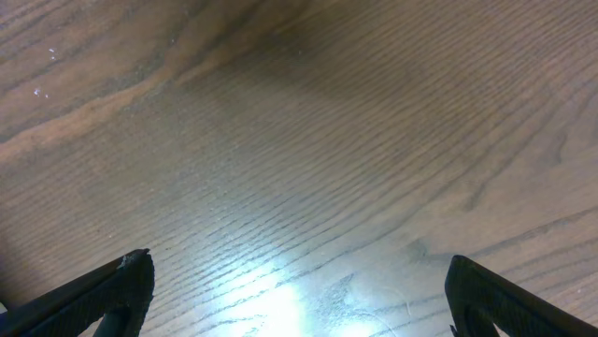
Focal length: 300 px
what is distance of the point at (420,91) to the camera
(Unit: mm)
About 218 mm.
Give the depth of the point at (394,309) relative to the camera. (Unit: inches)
About 9.3 in.
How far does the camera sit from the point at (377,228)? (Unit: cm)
About 22.8 cm.
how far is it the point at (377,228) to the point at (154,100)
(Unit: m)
About 0.184 m.
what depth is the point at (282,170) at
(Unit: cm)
About 21.8 cm.
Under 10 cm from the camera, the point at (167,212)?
No.
